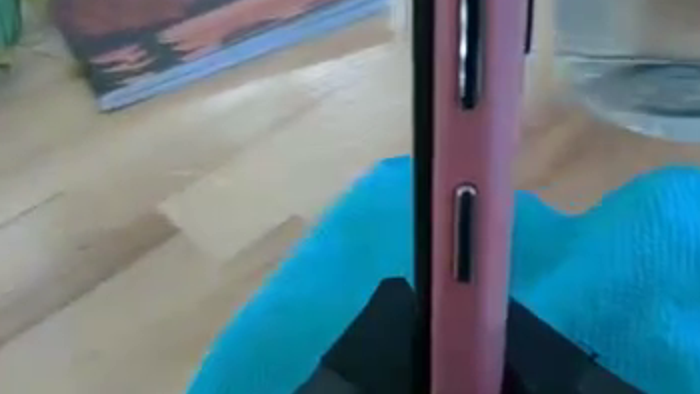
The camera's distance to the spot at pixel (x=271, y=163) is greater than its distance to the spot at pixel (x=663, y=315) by 10.0 centimetres.
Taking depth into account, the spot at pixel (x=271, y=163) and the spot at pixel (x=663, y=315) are 14.7 centimetres apart.
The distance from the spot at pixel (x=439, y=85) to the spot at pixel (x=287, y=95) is 21.7 centimetres.
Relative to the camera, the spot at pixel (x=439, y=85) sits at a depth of 6.5 centimetres.
